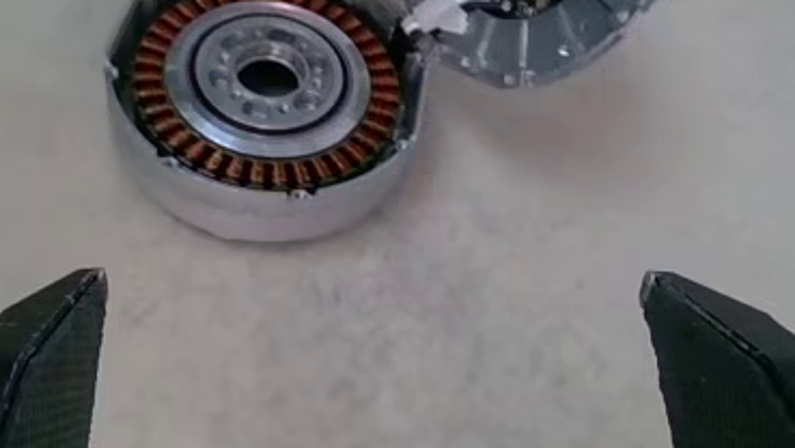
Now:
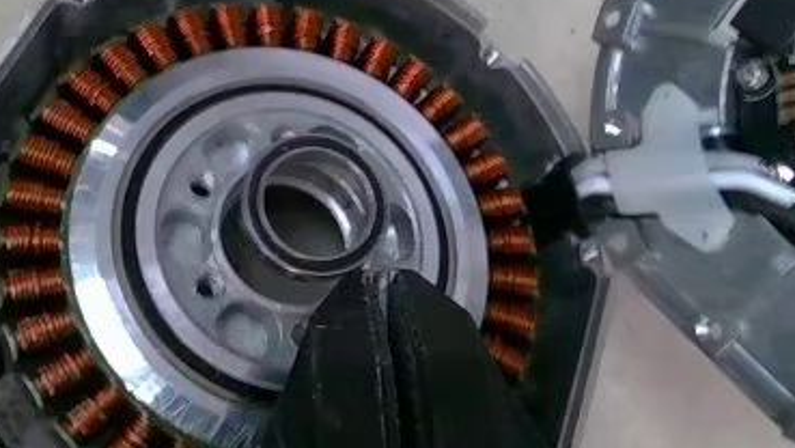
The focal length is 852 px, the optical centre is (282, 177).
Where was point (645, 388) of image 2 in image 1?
[492, 149]
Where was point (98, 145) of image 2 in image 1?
[171, 51]
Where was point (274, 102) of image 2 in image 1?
[249, 21]
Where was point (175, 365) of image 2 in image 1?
[228, 127]
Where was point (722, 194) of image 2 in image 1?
[461, 6]
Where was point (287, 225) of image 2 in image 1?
[268, 76]
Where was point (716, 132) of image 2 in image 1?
out of view
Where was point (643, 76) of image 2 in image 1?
out of view
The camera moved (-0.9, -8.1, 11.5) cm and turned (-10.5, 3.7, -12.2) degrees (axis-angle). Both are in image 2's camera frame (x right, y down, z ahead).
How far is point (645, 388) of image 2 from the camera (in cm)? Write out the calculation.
Same point in image 1: (492, 149)
Lens distortion: small
With the camera's turn undone = (492, 149) rotated by (10.5, -3.7, 12.2) degrees = (456, 33)
Disparity in y = 33 − 388 = -355 px
Pixels from centre = 33 − 177 = -144 px
Depth = (focal length × move down − pixels from centre × move ahead) / disparity = (852 × (-8.1) − (-144) × 11.5) / (-355) = (-6901.2 − (-1656)) / (-355) = -5245.2 / (-355) = 14.8 cm
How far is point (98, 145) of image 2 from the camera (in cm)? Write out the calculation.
Same point in image 1: (171, 51)
Lens distortion: small
With the camera's turn undone = (171, 51) rotated by (10.5, -3.7, 12.2) degrees = (156, -144)
Disparity in y = -144 − 145 = -289 px
Pixels from centre = -144 − 177 = -321 px
Depth = (focal length × move down − pixels from centre × move ahead) / disparity = (852 × (-8.1) − (-321) × 11.5) / (-289) = (-6901.2 − (-3691.5)) / (-289) = -3209.7 / (-289) = 11.1 cm
